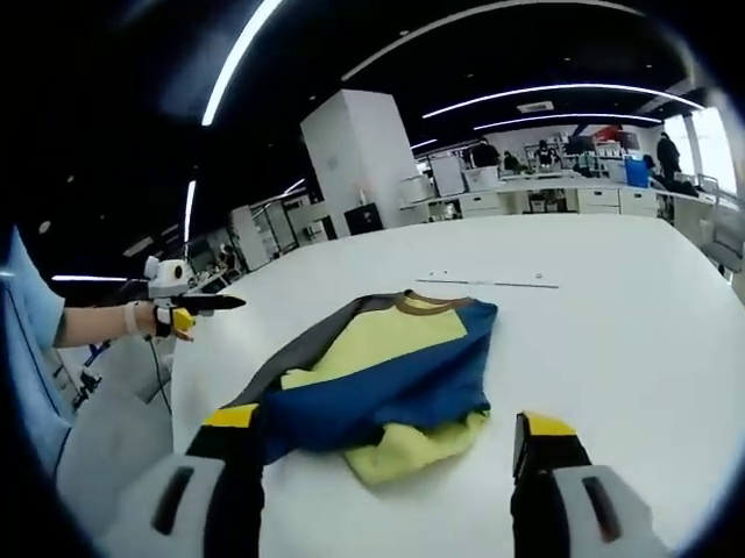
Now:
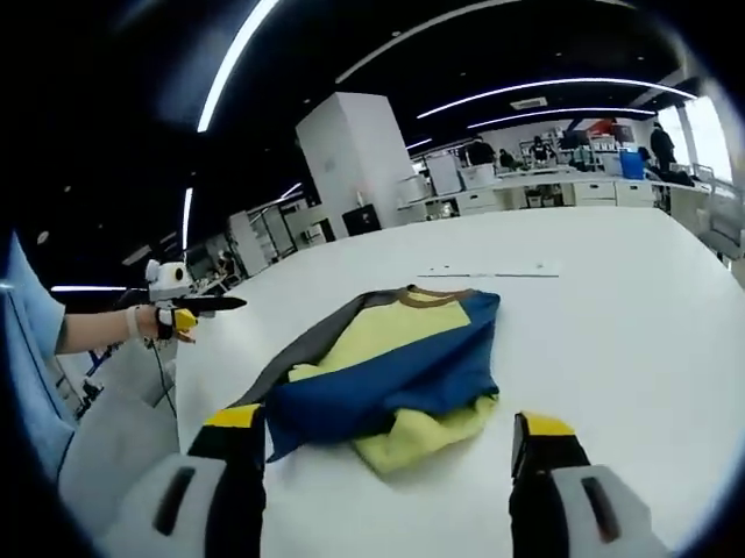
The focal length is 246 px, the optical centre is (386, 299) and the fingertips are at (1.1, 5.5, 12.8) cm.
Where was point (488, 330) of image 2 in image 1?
[483, 342]
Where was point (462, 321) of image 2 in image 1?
[458, 332]
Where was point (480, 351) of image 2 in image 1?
[474, 364]
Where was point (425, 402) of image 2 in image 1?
[415, 416]
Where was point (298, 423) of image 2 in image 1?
[289, 430]
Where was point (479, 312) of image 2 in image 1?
[475, 322]
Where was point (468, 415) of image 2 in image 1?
[459, 430]
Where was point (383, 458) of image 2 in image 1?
[371, 470]
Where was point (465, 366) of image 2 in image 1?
[458, 380]
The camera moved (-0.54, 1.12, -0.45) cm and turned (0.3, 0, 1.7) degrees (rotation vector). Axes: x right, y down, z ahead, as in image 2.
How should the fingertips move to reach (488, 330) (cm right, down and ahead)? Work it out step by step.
In image 1: (483, 342)
Lens distortion: too large to triangulate
Estimated depth ≈ 26.1 cm
Right of the camera ≈ 11.6 cm
Down from the camera ≈ 3.6 cm
Offset = (right, down, depth) − fingertips = (11.6, 3.6, 26.1) − (1.1, 5.5, 12.8) = (10.5, -1.9, 13.3) cm
Between the fingers? no
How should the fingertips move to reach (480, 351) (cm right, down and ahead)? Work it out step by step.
In image 1: (474, 364)
Lens distortion: too large to triangulate
Estimated depth ≈ 23.4 cm
Right of the camera ≈ 9.6 cm
Down from the camera ≈ 5.3 cm
Offset = (right, down, depth) − fingertips = (9.6, 5.3, 23.4) − (1.1, 5.5, 12.8) = (8.5, -0.2, 10.6) cm
Between the fingers? no
